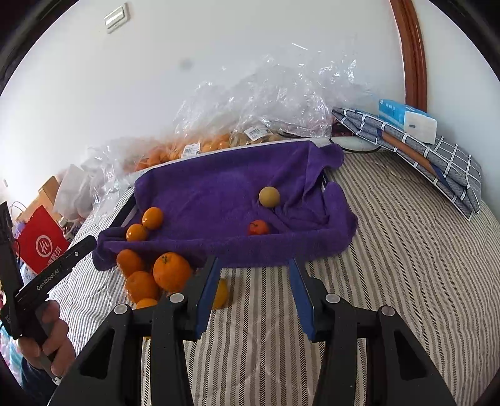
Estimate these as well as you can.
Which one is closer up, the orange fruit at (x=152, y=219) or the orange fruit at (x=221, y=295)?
orange fruit at (x=221, y=295)
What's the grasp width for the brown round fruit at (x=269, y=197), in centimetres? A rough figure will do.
3
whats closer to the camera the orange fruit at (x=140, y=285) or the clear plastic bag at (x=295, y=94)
orange fruit
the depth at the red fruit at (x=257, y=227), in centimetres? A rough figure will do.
20
